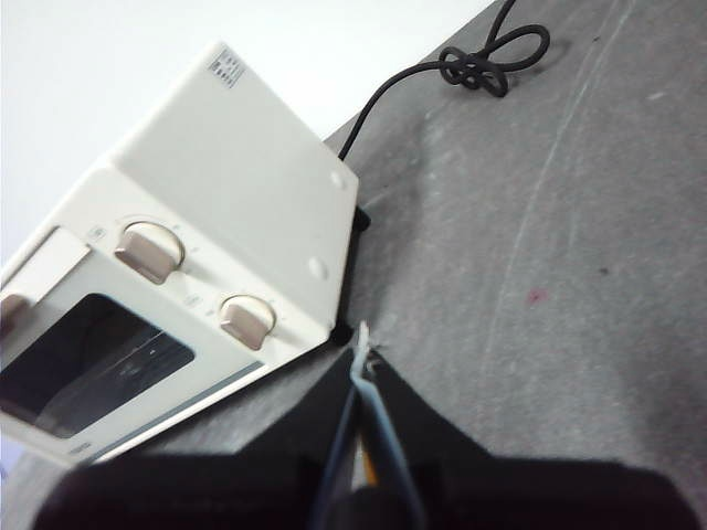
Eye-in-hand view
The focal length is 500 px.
* **the spot at pixel <531, 43> camera range (inches):** 19.0
* **estimated depth of the spot at pixel <270, 266> (inches):** 12.7
* **distance from camera to the oven at <243, 155> (inches):** 13.9
* **estimated depth of the spot at pixel <622, 288> (inches):** 9.4
